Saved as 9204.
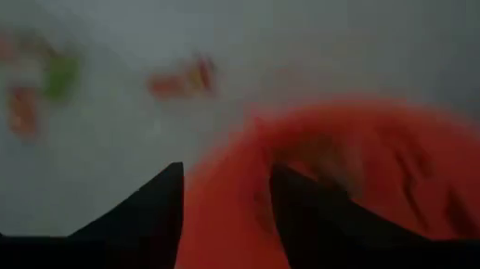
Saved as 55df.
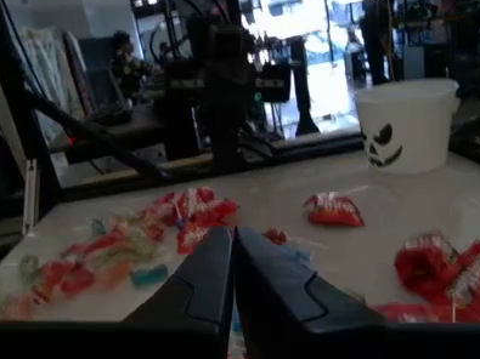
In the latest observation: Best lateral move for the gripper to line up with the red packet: right.
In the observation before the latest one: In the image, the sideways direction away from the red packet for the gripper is right.
